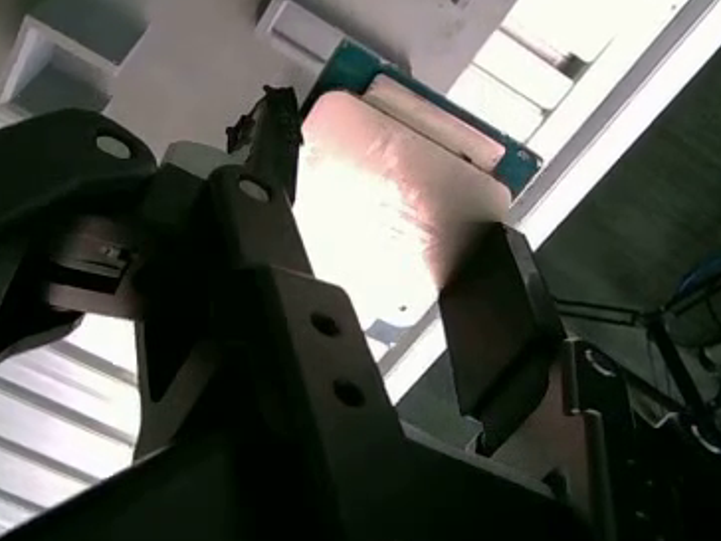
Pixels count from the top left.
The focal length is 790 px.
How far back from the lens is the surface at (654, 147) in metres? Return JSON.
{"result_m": 1.252}
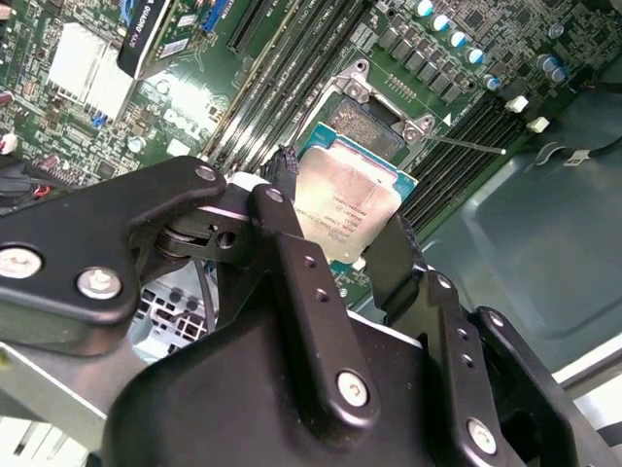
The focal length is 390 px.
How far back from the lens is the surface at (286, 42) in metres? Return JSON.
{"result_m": 0.226}
